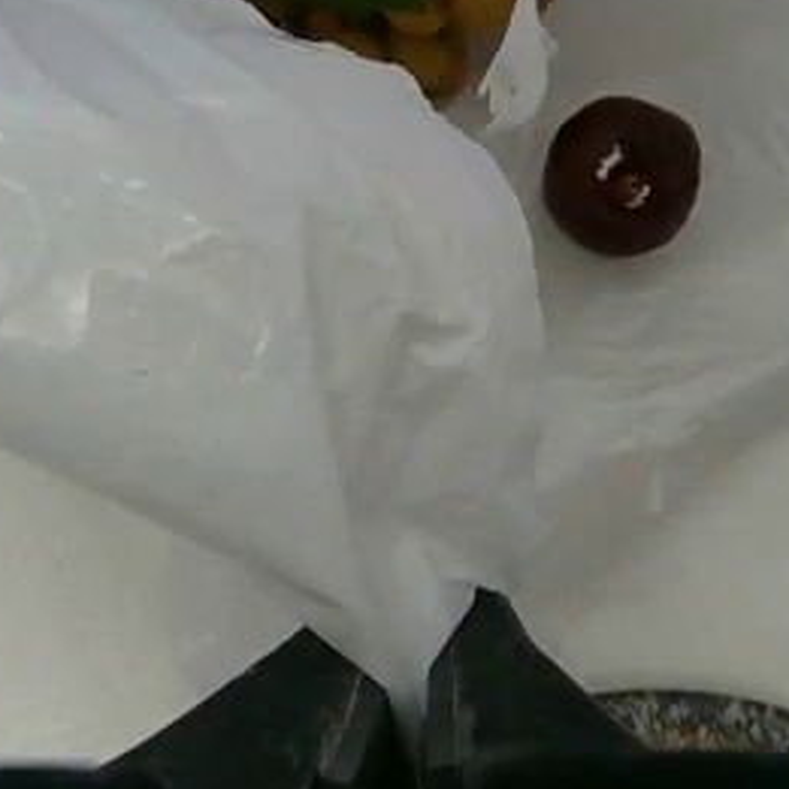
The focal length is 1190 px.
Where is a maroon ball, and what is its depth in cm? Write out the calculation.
Location: (624, 158)
Endpoints: (622, 98), (622, 255)
Apparent size = 255 − 98 = 157 px
Physical size ≈ 5.1 cm
Depth = focal length × physical size / apparent size = 1190 × 5.1 / 157 = 38.7 cm
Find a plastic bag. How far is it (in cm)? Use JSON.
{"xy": [179, 249], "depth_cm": 11.5}
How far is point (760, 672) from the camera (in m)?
0.385
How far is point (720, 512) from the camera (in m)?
0.403
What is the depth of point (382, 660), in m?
0.104
